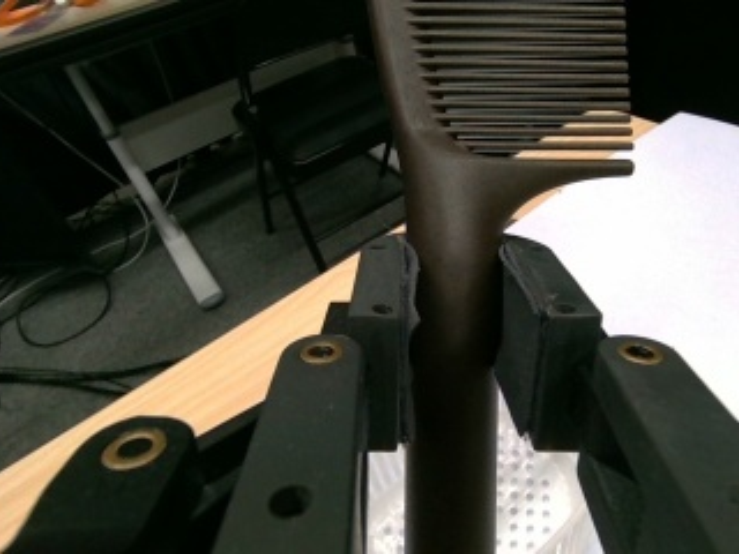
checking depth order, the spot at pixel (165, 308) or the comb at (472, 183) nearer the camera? comb at (472, 183)
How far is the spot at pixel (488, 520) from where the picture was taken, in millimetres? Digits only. 104
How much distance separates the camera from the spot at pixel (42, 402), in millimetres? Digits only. 1271
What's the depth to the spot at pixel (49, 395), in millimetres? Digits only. 1283
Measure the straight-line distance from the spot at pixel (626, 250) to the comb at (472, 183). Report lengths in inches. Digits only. 13.0
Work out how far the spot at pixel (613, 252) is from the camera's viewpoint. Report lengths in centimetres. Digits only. 37.4
